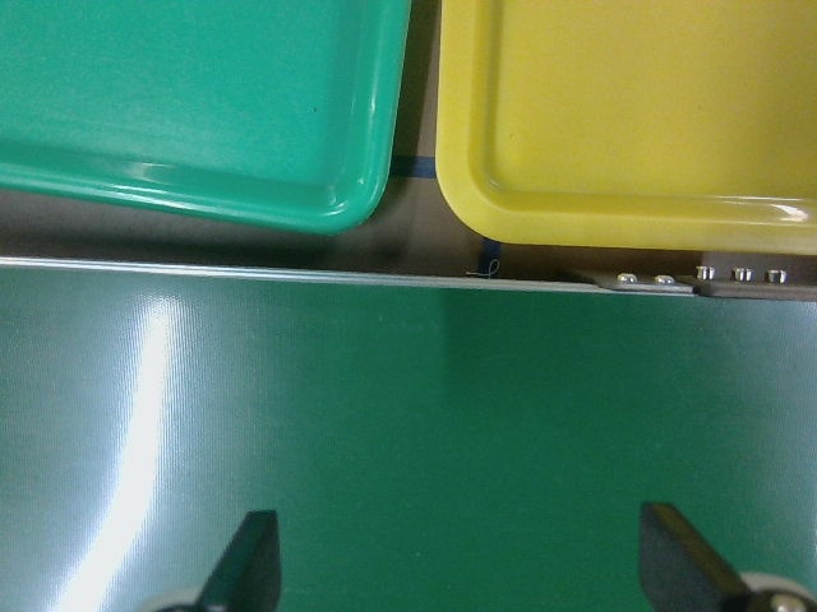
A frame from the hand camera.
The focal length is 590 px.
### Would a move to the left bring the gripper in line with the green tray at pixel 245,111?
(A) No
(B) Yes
B

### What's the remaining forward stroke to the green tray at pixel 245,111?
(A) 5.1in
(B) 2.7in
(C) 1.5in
A

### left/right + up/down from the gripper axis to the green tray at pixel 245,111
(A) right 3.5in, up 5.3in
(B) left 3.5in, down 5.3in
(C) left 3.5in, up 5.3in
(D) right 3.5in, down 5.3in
C

